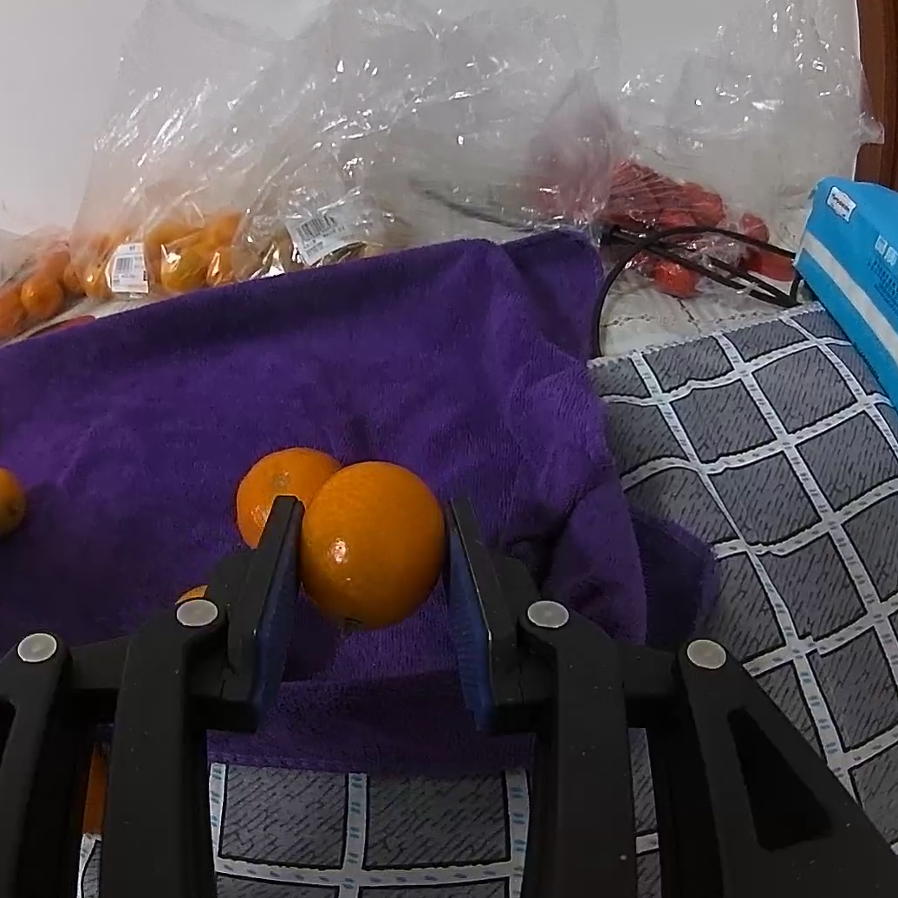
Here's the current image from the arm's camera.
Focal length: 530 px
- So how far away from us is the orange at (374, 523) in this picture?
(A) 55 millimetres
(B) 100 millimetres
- (B)
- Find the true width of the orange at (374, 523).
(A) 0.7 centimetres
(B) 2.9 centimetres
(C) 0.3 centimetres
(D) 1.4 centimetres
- (B)
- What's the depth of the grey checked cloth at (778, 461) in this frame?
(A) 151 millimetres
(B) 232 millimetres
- (A)
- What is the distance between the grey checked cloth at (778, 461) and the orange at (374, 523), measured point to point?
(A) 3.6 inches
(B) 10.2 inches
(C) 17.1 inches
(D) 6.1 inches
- (D)
